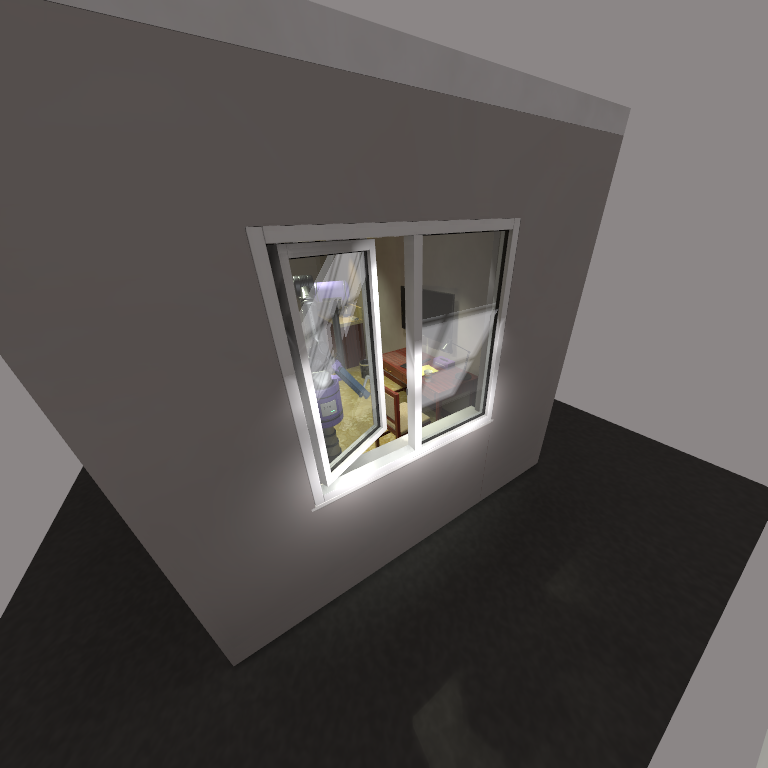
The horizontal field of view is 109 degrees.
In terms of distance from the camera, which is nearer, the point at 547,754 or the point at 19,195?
the point at 19,195

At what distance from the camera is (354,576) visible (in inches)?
72.94

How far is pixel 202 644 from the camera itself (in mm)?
1667

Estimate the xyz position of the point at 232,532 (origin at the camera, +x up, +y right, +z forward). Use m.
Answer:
(-0.663, -0.677, 1.231)

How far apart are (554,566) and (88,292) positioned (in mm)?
2778

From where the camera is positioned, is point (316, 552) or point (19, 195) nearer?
point (19, 195)

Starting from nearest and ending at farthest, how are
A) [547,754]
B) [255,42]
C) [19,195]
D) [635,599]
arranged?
[19,195] < [255,42] < [547,754] < [635,599]

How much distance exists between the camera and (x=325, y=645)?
5.346 feet

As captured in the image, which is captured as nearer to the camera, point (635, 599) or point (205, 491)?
point (205, 491)

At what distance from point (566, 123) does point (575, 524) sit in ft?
8.628

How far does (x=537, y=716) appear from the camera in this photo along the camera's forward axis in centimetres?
134.5

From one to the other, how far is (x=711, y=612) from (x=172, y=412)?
306.8cm

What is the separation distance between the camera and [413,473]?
5.807 ft

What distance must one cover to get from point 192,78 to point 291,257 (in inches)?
18.02

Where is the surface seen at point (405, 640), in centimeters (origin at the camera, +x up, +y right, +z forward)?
(-151.6, 12.7, 162.8)

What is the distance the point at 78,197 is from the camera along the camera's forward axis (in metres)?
0.662

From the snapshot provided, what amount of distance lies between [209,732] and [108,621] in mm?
1051

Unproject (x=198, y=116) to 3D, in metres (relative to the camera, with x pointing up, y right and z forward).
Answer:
(0.694, -0.481, 0.715)

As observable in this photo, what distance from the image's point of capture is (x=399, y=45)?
34.81 inches

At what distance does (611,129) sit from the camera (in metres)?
1.544

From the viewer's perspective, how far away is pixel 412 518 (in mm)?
1961

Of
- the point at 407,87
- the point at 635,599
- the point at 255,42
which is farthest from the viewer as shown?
the point at 635,599

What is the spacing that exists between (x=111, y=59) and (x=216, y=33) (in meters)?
0.249
